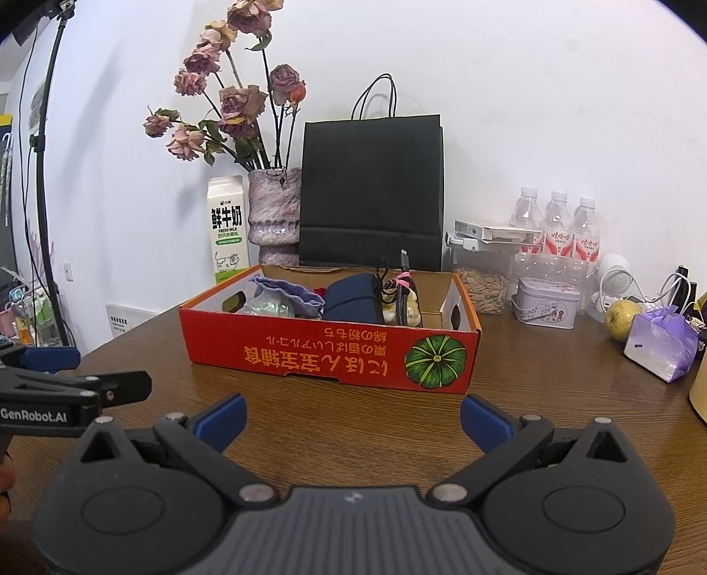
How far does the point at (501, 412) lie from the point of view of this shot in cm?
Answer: I'd estimate 10.5 centimeters.
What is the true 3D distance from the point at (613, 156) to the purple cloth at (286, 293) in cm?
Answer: That's roughly 66.4 centimeters.
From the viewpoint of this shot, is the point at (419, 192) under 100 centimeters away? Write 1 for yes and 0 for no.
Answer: 1
